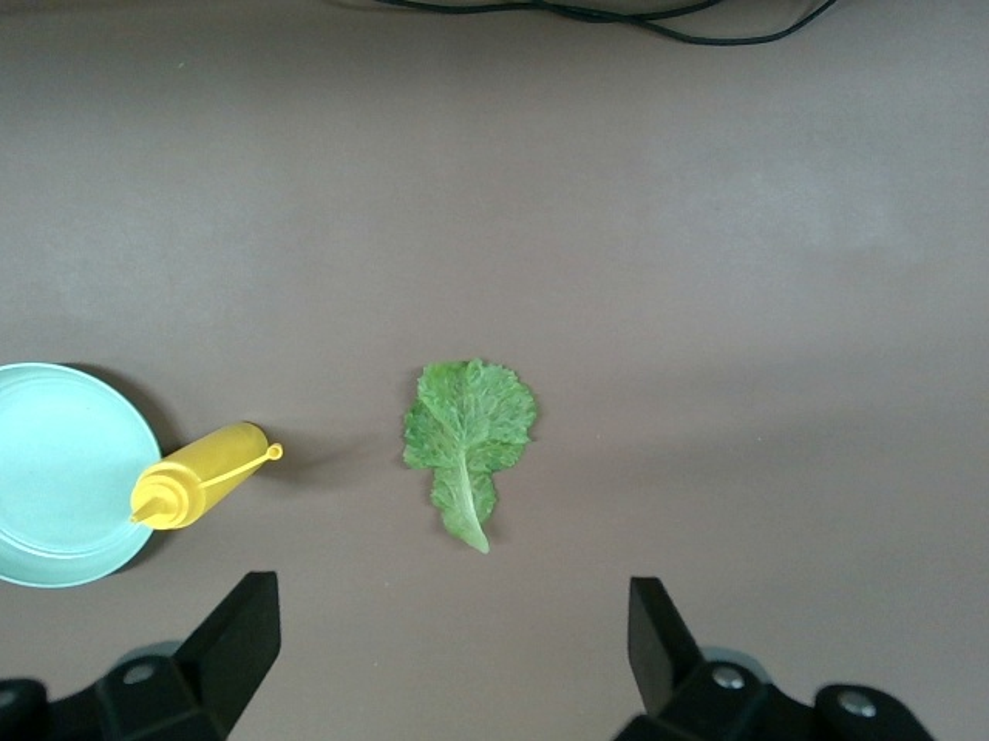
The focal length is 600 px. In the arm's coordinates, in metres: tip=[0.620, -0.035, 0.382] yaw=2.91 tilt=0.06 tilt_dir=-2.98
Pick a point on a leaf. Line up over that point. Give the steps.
Leaf: at (472, 416)
Where the gripper would land: (459, 402)
Gap right in the image ≈ 0.011 m
Gap up in the image ≈ -0.013 m
Image right, in the arm's axes = (cos(yaw), sin(yaw)) = (cos(2.91), sin(2.91)) = (-0.973, 0.230)
Image up, in the arm's axes = (-sin(yaw), cos(yaw)) = (-0.230, -0.973)
Move = gap right × image right + gap up × image up = 0.011 × (-0.973, 0.230) + (-0.013) × (-0.230, -0.973) = (-0.008, 0.015) m
Target = tip + move = (0.620, -0.035) + (-0.008, 0.015) = (0.612, -0.020) m
Distance to move = √((-0.008)² + 0.015²) = 0.017 m
Lined up to begin with (within 0.02 m)? 0.017 < 0.02, so yes
